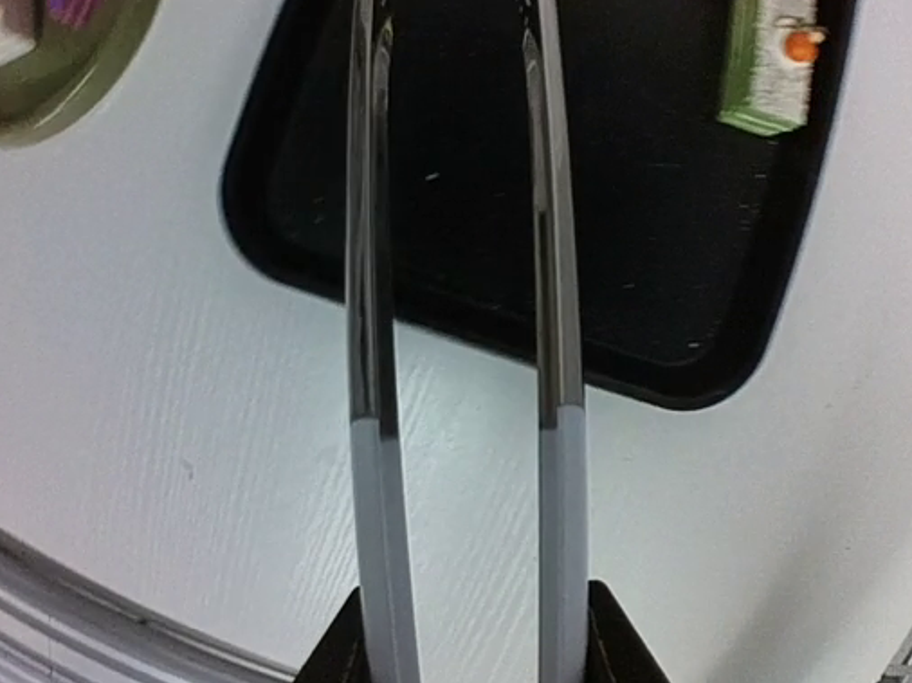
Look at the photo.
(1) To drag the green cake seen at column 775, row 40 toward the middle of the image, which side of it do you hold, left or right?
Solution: left
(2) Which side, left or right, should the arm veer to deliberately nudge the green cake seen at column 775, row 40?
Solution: right
